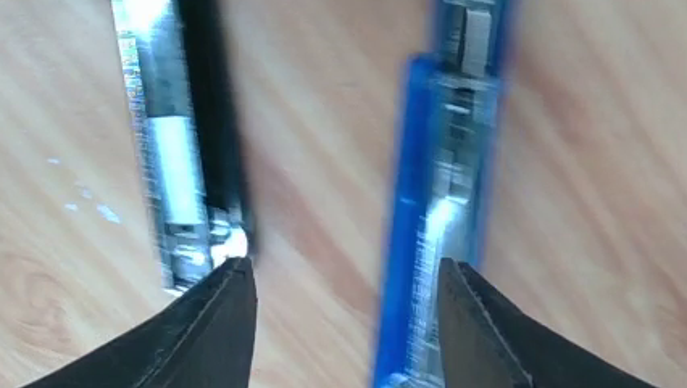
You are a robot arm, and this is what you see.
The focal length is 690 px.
Q: Pick the nearer of point column 479, row 297 and the blue stapler near column 447, row 197.
A: Checking point column 479, row 297 against the blue stapler near column 447, row 197, the one with less depth is point column 479, row 297.
Q: Pick the nearer of the black stapler near column 162, row 99 and point column 339, row 311.
A: Checking the black stapler near column 162, row 99 against point column 339, row 311, the one with less depth is the black stapler near column 162, row 99.
Q: Pick the nearer of point column 199, row 326 and point column 342, row 340.
A: Checking point column 199, row 326 against point column 342, row 340, the one with less depth is point column 199, row 326.
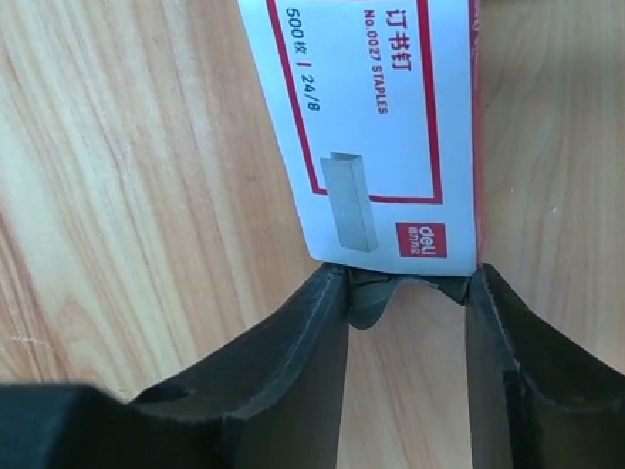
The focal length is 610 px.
Q: Pick the nearer of point column 406, row 77 and point column 27, row 120.
A: Checking point column 406, row 77 against point column 27, row 120, the one with less depth is point column 406, row 77.
Q: Pick the nearer of point column 614, row 334 and point column 421, row 260.
A: Checking point column 614, row 334 against point column 421, row 260, the one with less depth is point column 421, row 260.
Q: Pick the nearer of the table near column 22, row 152 and point column 6, row 367.
A: Checking the table near column 22, row 152 against point column 6, row 367, the one with less depth is the table near column 22, row 152.
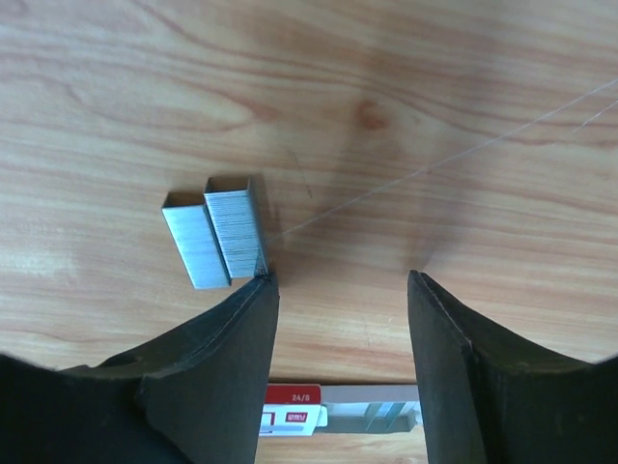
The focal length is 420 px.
Q: Pick the nearer of point column 181, row 56 and the staple box near column 293, row 420.
A: Checking point column 181, row 56 against the staple box near column 293, row 420, the one with less depth is point column 181, row 56.
Q: Pick the nearer of point column 16, row 215 and point column 160, row 18.
A: Checking point column 16, row 215 against point column 160, row 18, the one with less depth is point column 160, row 18.
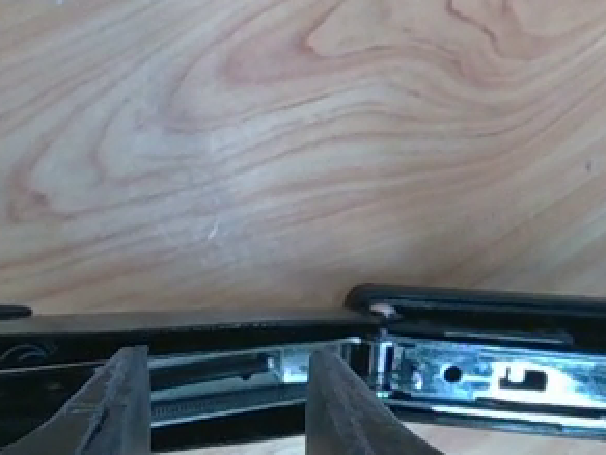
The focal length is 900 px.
Q: Pick the nearer of point column 418, row 59 and point column 32, row 194.
A: Checking point column 418, row 59 against point column 32, row 194, the one with less depth is point column 32, row 194.
